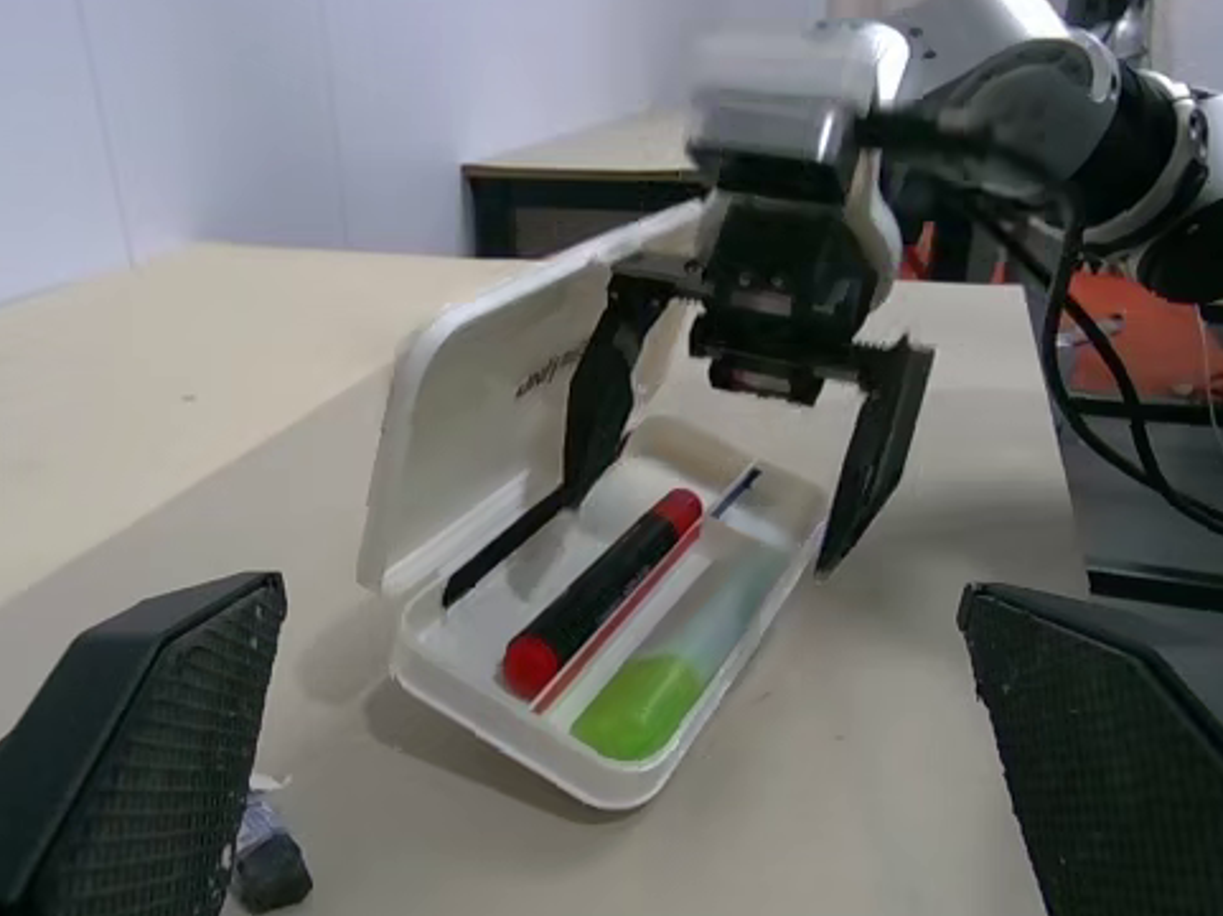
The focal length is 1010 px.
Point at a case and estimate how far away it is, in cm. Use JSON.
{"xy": [469, 451], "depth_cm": 29.0}
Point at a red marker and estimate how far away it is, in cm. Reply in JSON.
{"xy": [537, 655], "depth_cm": 27.9}
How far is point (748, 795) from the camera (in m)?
0.262
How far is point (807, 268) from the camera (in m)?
0.277
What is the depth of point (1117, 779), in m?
0.077
